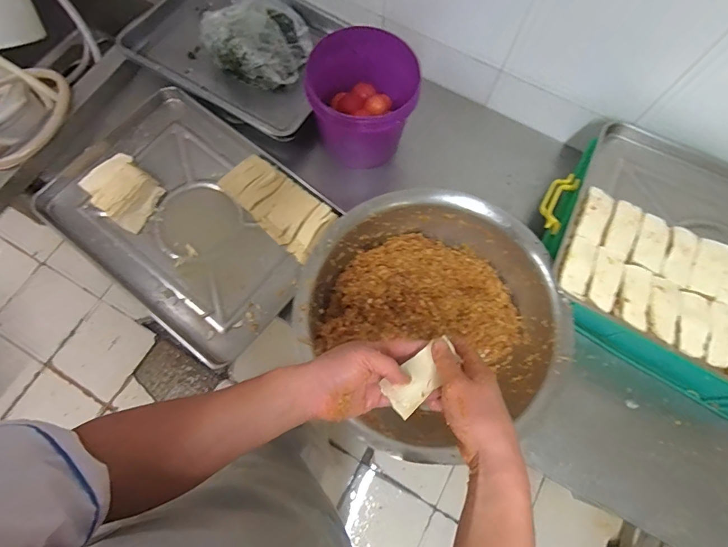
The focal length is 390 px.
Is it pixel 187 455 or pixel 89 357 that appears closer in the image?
pixel 187 455

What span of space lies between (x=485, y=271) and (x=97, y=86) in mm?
972

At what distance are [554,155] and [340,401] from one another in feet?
2.624

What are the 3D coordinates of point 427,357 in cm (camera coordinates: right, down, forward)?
(7.9, 10.5, 49.4)

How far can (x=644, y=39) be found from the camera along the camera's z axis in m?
0.698

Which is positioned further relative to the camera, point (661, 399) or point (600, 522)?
point (600, 522)

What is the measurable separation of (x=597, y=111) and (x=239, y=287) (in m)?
0.847

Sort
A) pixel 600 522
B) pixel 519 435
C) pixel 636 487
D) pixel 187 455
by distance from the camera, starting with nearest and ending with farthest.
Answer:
pixel 187 455, pixel 519 435, pixel 636 487, pixel 600 522

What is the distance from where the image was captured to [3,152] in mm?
842

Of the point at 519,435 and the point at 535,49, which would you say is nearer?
the point at 519,435

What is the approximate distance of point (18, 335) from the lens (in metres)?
1.399

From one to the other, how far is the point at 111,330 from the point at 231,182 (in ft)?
3.176

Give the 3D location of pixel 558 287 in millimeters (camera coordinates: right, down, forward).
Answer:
(334, 24, 674)

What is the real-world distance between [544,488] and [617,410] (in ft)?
2.928

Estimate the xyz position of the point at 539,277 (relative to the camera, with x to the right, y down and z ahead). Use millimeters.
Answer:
(322, 8, 722)

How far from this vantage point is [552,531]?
1.415 meters

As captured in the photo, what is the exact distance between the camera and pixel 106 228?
837 millimetres

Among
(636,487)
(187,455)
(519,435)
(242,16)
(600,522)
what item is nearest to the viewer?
(187,455)

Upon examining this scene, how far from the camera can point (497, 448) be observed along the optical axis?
37.4cm

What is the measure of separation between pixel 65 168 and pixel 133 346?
80.5cm

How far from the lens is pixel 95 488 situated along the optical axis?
0.361 meters

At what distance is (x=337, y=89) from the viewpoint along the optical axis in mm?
884

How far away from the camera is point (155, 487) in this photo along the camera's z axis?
0.404m
